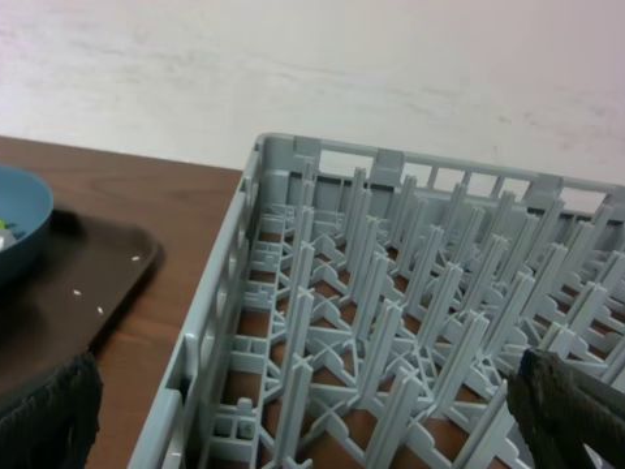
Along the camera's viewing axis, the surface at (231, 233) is 10.9 in out.
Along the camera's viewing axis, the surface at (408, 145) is 23.6 in out.
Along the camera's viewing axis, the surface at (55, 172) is 20.4 in out.
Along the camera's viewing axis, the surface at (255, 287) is 14.5 in out.
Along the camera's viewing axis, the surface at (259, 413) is 10.2 in out.
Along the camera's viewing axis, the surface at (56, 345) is 11.6 in out.
